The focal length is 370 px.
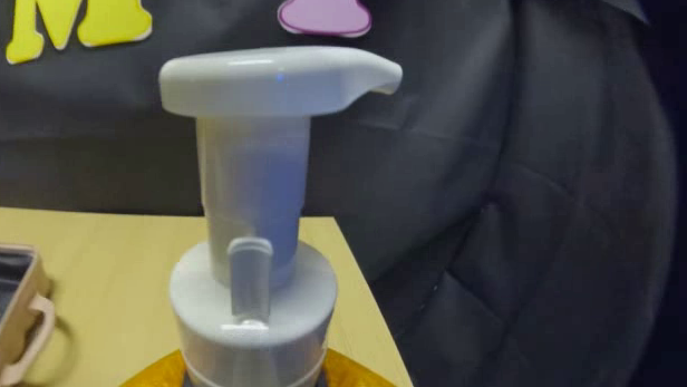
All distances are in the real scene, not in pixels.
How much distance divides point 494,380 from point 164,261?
0.978 meters

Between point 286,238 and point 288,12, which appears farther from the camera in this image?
point 288,12

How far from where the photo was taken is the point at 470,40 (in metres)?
0.695

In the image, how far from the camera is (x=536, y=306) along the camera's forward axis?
76.2 cm

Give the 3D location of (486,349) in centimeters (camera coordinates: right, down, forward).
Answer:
(45.9, 51.1, 88.8)

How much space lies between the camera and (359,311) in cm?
49.3

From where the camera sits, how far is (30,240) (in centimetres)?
47.1

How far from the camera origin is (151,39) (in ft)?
1.650

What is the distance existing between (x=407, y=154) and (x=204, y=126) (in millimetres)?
735

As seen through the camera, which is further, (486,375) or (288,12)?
(486,375)

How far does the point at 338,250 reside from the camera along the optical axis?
2.132 feet

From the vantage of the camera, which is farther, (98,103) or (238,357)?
(98,103)

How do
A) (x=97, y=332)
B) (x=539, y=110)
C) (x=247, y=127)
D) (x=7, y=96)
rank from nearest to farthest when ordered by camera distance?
(x=247, y=127) → (x=97, y=332) → (x=7, y=96) → (x=539, y=110)

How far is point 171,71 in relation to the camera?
5.9cm

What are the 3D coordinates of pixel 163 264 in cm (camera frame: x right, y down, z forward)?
(-29.3, 13.9, 51.5)

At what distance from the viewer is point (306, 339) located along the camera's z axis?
0.081 m

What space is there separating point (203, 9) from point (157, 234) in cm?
48.8

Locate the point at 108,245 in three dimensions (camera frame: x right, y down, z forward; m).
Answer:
(-0.417, 0.113, 0.523)

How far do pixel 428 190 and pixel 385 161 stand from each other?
157 millimetres

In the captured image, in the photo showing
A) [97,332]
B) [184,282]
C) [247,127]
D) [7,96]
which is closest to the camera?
[247,127]

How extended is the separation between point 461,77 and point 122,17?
0.712 meters

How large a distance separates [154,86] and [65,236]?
0.381 meters

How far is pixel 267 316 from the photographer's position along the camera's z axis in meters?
0.078
